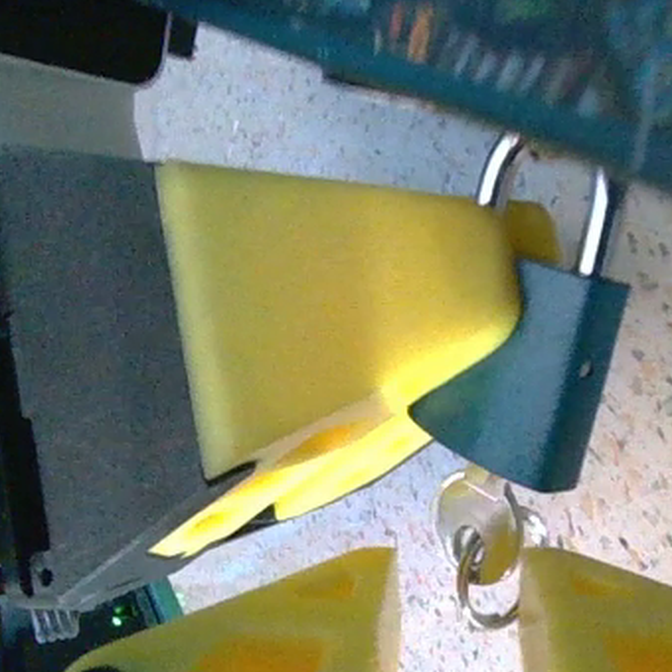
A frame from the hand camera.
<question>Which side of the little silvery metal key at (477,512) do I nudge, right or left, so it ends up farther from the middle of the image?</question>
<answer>left</answer>
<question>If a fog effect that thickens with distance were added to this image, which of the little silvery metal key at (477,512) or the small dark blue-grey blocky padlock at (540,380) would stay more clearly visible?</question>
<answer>the small dark blue-grey blocky padlock</answer>
